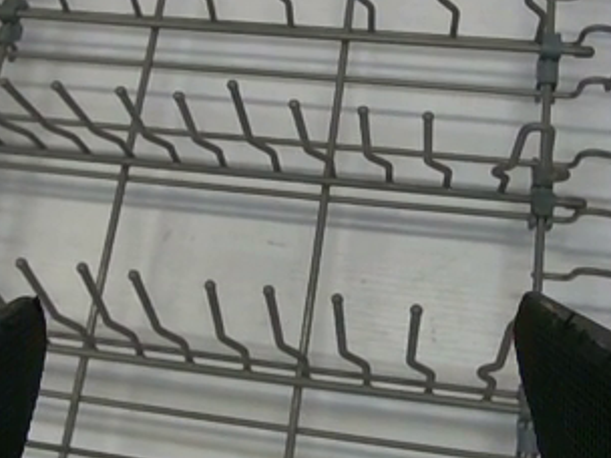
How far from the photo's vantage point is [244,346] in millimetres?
392

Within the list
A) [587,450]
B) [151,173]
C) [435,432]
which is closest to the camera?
[587,450]

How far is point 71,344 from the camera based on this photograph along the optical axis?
427 mm

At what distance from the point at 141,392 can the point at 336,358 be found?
0.340 feet

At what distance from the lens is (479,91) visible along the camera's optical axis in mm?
438

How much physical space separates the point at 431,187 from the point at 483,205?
1.24 inches

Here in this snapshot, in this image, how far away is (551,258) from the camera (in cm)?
41.3

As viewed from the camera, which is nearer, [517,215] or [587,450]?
[587,450]

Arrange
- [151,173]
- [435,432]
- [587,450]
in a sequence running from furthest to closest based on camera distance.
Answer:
[151,173], [435,432], [587,450]

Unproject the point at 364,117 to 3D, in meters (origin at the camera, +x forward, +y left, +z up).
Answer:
(0.423, -0.032, 0.060)

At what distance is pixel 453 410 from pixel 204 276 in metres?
0.15

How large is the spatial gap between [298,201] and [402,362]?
103 mm

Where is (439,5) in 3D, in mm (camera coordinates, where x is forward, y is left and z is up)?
(456, -78, 130)

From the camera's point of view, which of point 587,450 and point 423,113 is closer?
point 587,450

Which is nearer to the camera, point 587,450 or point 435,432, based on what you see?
point 587,450

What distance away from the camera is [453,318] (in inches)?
16.24

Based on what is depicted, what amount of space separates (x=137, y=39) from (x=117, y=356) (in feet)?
0.62

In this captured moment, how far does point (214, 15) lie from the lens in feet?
1.50

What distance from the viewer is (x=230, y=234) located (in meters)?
0.44

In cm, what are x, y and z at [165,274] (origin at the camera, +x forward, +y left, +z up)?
(43.3, 7.6, -2.4)

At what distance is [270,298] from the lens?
0.39 meters

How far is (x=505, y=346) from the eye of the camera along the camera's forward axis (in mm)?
400

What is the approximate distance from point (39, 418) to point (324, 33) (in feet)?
0.86
